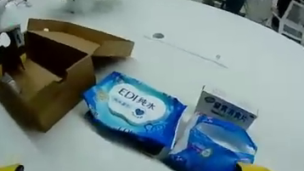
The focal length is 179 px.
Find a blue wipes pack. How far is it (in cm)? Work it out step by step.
Pixel: (133, 107)
Opposite edges: (89, 89), (177, 126)
Size in pixels = √((177 − 89)² + (126 − 89)²) = 95 px
Real size ≈ 17.3 cm
Distance = focal length × real size / size in pixels = 179 × 17.3 / 95 = 32.6 cm
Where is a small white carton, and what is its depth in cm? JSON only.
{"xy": [227, 107], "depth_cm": 28.4}
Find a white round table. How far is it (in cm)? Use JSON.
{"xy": [238, 40], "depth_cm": 57.8}
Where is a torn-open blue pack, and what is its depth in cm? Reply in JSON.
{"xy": [216, 151], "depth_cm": 21.7}
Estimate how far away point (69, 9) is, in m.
0.82
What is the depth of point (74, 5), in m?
0.77
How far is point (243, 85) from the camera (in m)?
0.40
